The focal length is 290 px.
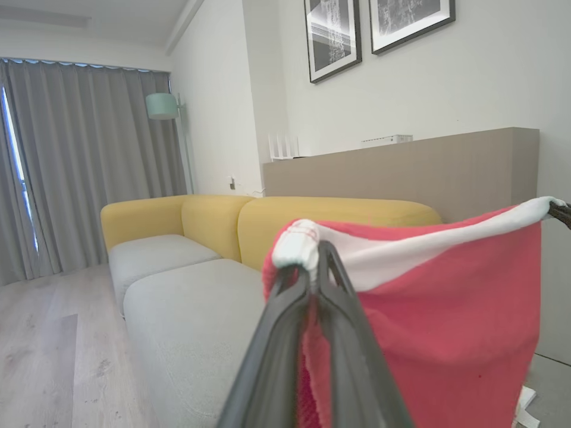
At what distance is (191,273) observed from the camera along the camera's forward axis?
1402 millimetres

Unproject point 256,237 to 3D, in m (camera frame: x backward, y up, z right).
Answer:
(-1.534, -0.123, -0.148)

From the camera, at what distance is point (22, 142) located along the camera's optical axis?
281.8 cm

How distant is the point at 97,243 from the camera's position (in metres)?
3.16

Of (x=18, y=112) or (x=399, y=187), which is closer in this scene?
(x=399, y=187)

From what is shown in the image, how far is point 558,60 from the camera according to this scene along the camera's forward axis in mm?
860

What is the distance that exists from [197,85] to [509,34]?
246.1 cm

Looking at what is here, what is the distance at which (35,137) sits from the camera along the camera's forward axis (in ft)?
9.40

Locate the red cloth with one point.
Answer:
(454, 333)

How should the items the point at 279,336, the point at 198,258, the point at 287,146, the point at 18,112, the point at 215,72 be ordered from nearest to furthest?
the point at 279,336 → the point at 198,258 → the point at 287,146 → the point at 215,72 → the point at 18,112

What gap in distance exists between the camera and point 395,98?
54.67 inches

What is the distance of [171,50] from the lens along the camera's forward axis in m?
3.27

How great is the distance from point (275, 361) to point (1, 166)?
3.73m

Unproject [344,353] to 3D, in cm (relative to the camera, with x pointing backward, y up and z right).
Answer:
(-6.3, -3.1, 1.3)

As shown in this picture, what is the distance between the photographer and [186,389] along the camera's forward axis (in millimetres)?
654

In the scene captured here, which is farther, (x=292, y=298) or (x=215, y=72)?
(x=215, y=72)

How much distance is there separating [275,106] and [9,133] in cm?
254.5

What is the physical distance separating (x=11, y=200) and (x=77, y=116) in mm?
987
